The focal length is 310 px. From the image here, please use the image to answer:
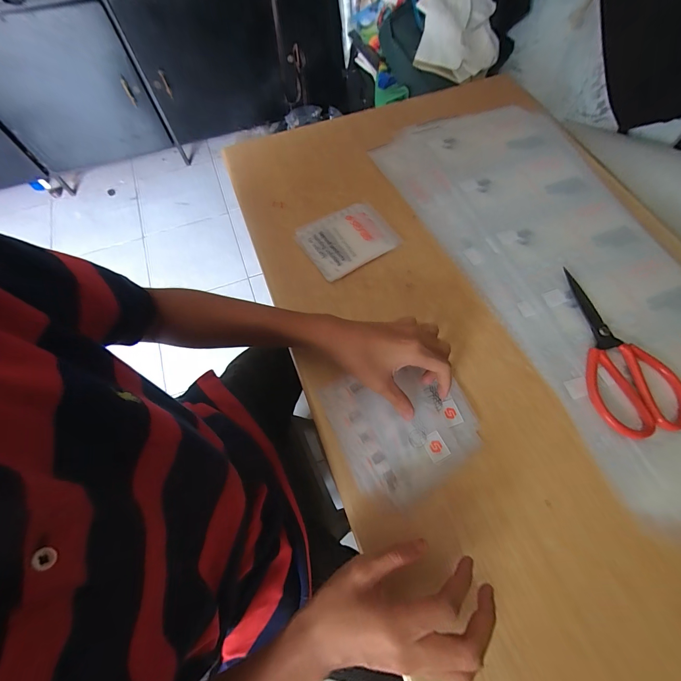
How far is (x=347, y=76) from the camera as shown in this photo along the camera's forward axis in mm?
1257

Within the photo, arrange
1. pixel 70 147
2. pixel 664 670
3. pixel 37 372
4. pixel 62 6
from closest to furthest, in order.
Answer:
1. pixel 37 372
2. pixel 664 670
3. pixel 62 6
4. pixel 70 147

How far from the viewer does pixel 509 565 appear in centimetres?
29.3

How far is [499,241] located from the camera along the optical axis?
446 mm

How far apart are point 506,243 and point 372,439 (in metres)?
0.336

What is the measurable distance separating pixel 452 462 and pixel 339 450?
12.1 cm

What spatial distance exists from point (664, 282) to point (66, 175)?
2120mm

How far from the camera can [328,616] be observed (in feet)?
0.798

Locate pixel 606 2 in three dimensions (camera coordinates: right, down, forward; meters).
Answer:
(0.526, -0.667, 0.615)

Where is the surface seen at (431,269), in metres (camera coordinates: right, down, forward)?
(0.128, -0.100, 0.436)

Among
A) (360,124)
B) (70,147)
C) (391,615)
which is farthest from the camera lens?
(70,147)

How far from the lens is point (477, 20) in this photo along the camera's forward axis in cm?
94.0

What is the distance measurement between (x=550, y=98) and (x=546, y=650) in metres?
1.228

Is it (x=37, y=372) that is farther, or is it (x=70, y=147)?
(x=70, y=147)

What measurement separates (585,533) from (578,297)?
27.5 centimetres

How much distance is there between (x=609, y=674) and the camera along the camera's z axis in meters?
0.264

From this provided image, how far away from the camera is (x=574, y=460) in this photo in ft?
1.079

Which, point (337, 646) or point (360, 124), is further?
point (360, 124)

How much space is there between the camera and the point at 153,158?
157.4 cm

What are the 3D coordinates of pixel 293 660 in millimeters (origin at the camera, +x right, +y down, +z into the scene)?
(-36, 250, 243)

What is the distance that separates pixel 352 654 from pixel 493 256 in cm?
45.9

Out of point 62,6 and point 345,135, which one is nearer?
point 345,135

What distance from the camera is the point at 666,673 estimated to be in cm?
26.3
